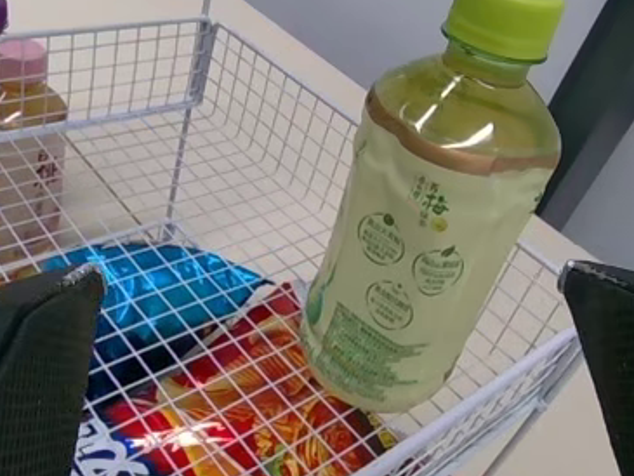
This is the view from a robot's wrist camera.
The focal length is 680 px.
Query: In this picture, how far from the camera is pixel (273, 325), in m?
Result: 0.354 metres
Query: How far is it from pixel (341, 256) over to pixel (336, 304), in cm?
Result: 2.1 centimetres
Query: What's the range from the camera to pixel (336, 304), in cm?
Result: 24.1 centimetres
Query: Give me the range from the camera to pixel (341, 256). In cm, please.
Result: 22.8 centimetres
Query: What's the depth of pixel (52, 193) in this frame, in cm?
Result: 42.9 centimetres
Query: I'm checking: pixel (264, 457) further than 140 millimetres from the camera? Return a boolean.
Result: True
